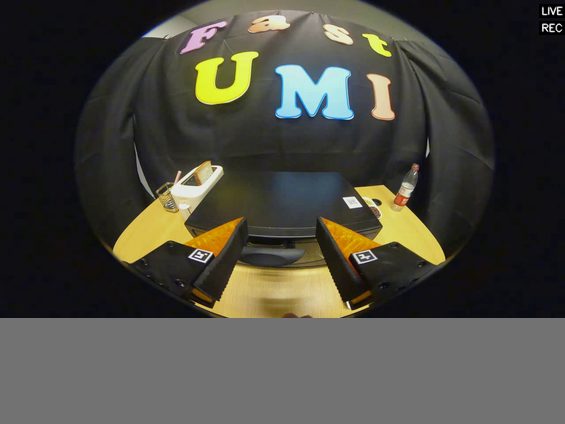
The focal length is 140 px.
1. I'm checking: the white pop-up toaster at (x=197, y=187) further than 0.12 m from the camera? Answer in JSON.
{"answer": true}
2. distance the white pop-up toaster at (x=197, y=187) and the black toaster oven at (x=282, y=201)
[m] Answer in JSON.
{"answer_m": 0.237}
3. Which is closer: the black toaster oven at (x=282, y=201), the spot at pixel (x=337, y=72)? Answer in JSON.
{"answer": "black toaster oven at (x=282, y=201)"}
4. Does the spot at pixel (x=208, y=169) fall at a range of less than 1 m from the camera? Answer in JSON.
{"answer": true}
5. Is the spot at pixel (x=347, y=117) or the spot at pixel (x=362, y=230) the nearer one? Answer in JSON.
{"answer": "spot at pixel (x=362, y=230)"}
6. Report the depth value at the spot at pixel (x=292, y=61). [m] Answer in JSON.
{"answer_m": 0.469}
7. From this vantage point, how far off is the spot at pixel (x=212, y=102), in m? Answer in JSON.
{"answer_m": 0.503}
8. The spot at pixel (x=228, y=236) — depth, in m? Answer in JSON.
{"answer_m": 0.094}
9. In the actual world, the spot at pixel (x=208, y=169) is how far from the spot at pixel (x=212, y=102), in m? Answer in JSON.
{"answer_m": 0.342}
